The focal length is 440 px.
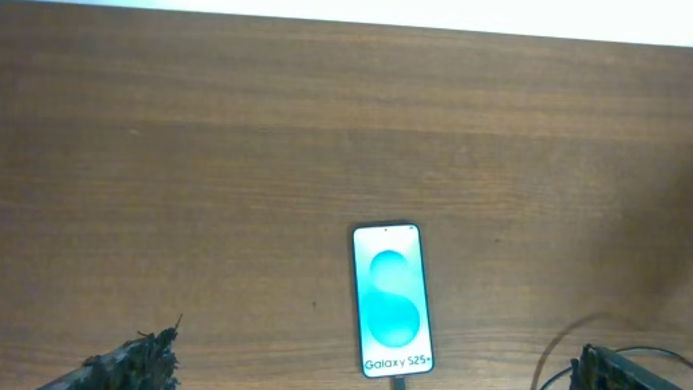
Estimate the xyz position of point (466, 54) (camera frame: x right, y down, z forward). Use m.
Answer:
(0.157, -0.183, 0.566)

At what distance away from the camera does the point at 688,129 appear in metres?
0.55

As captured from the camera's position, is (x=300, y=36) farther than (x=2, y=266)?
Yes

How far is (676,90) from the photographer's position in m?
0.57

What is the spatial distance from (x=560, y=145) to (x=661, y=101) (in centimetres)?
17.2

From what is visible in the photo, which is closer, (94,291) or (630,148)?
(94,291)

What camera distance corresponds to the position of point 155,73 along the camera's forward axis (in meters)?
0.54

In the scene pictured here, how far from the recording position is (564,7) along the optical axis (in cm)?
53.2

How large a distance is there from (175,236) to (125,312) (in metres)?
0.09

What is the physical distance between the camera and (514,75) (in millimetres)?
561

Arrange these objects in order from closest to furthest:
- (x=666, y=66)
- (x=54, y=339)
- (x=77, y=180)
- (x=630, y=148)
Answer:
(x=54, y=339) < (x=77, y=180) < (x=630, y=148) < (x=666, y=66)

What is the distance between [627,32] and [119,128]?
658 mm

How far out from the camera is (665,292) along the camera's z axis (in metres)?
0.48

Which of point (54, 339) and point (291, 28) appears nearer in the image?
point (54, 339)

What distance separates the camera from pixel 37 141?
0.51m

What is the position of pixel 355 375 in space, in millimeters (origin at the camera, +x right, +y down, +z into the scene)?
(10, 188, 446)

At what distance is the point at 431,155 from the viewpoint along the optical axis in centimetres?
52.3

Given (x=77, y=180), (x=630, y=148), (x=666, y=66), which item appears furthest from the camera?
(x=666, y=66)

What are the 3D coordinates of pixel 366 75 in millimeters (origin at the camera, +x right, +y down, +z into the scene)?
(26, -148, 550)

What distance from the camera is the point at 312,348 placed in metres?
0.45

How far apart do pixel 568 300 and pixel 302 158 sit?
1.142ft

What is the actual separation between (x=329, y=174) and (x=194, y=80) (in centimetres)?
19.6

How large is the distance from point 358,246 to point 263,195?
4.79 inches
